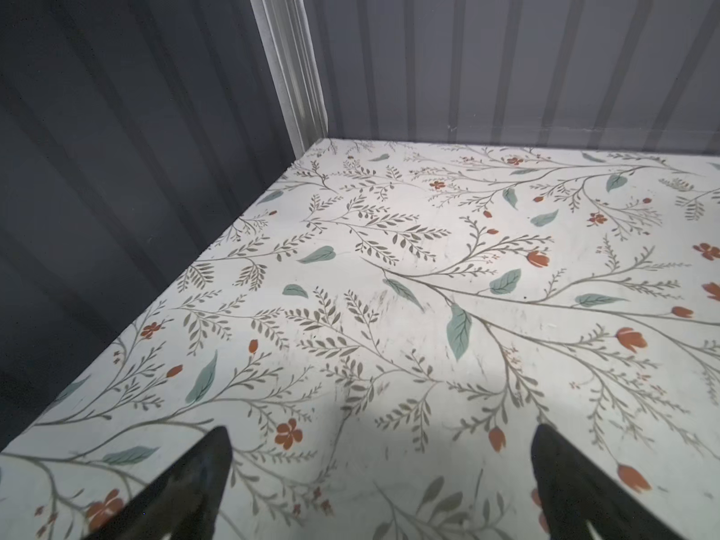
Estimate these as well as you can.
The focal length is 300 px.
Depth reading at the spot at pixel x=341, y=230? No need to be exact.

About 11 inches.

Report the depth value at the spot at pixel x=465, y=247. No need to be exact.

About 9 inches.

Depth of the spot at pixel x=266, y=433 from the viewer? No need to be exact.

About 7 inches.

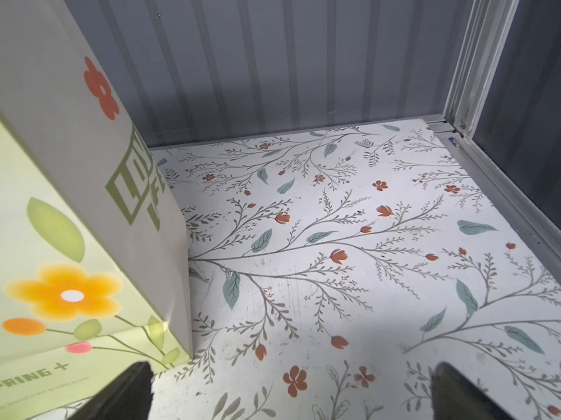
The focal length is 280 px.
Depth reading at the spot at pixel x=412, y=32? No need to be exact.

About 15 inches.

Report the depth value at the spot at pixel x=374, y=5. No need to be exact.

About 14 inches.

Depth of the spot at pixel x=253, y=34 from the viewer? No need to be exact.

About 15 inches.

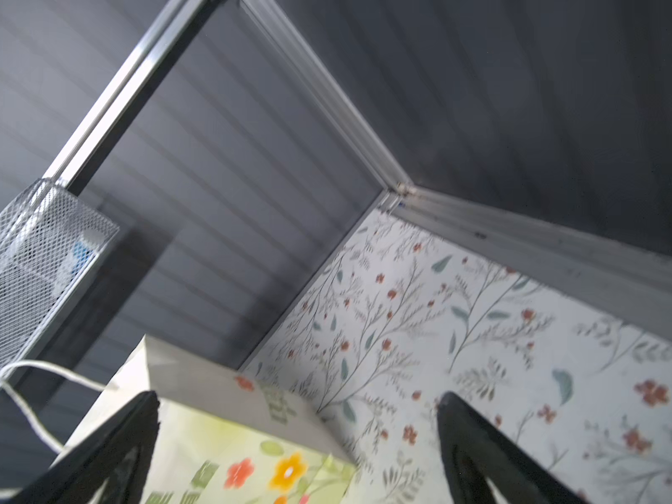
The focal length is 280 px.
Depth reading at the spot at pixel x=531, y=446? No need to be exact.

About 11 inches.

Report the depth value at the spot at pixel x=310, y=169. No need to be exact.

About 22 inches.

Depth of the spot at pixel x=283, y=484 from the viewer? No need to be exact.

About 11 inches.

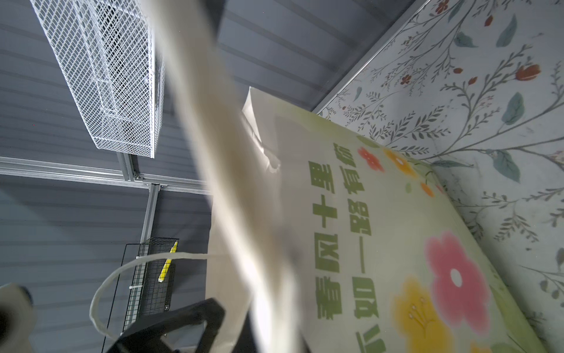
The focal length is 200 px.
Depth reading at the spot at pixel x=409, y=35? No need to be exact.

About 12 inches.

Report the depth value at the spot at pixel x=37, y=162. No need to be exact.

About 27 inches.

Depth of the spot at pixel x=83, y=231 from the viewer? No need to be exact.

About 27 inches.

